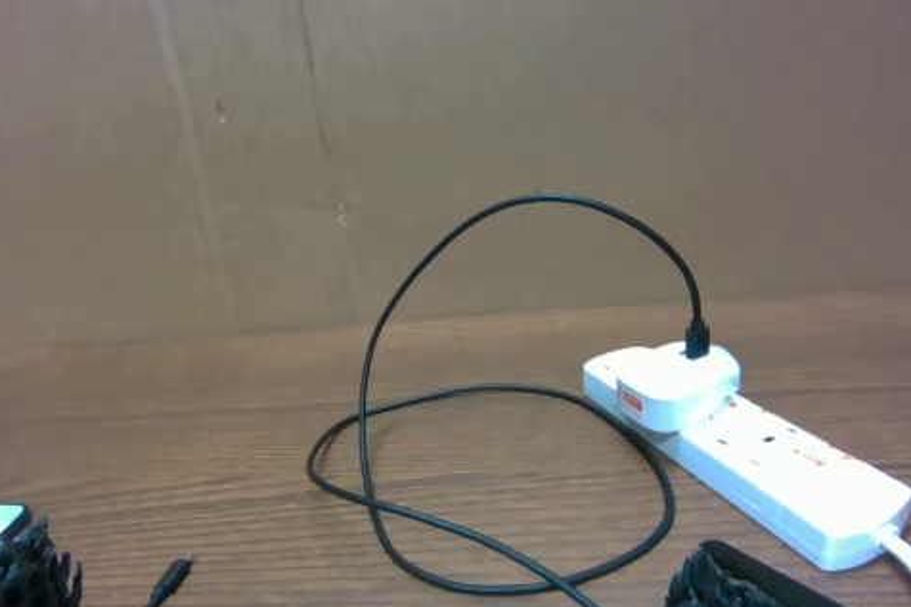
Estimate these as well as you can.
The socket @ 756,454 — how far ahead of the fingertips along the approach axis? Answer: 21.5cm
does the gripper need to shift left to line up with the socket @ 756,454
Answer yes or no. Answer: no
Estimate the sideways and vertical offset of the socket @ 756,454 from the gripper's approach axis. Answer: 20.4cm right, then 12.8cm down
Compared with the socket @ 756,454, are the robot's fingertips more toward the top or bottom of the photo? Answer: bottom
